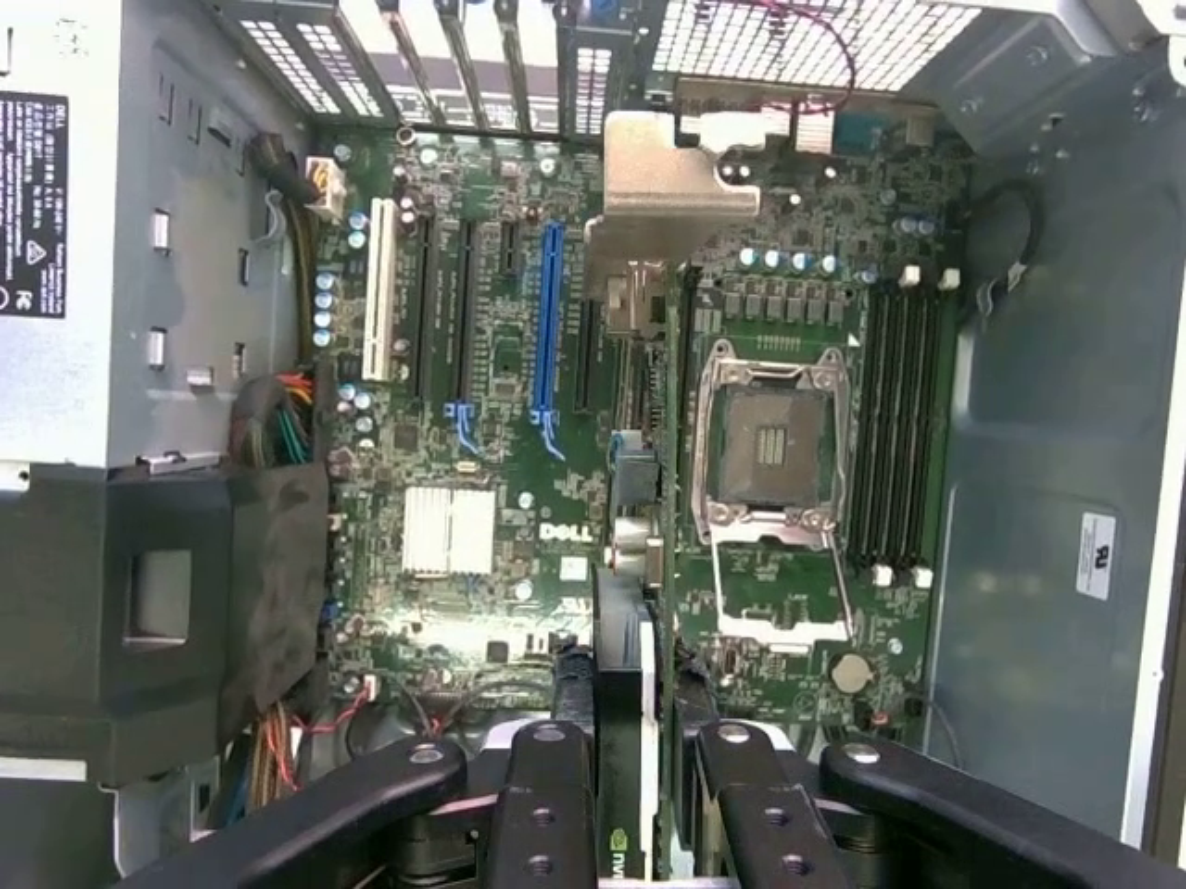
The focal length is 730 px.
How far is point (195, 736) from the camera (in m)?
0.244
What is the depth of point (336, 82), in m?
0.306
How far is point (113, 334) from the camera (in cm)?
21.7
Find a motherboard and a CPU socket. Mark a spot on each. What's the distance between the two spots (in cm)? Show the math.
Motherboard: pixel (495, 397), depth ≈ 36.2 cm
CPU socket: pixel (771, 417), depth ≈ 36.5 cm
Difference across the image ≈ 13.8 cm
Depth difference = 36.5 − 36.2 = 0.3 cm
Straight-line distance = √(difference across the image² + depth difference²) = √(13.8² + 0.3²) = 13.8 cm
